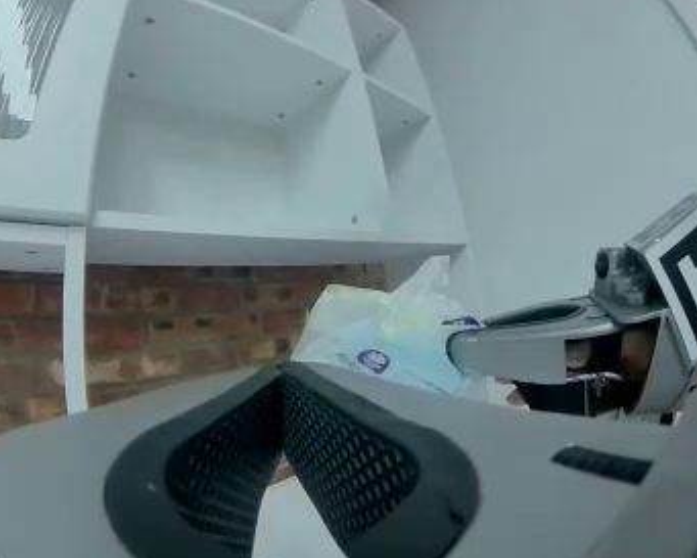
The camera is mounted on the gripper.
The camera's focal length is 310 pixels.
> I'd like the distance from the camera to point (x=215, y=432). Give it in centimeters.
around 7.0 centimeters
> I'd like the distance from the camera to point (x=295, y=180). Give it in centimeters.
around 60.9 centimeters
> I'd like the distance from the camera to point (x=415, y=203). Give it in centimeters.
around 73.5 centimeters
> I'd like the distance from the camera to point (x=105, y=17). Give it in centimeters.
around 17.3 centimeters
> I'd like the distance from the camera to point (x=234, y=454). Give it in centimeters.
around 7.7 centimeters
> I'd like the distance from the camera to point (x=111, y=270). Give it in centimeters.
around 43.2 centimeters
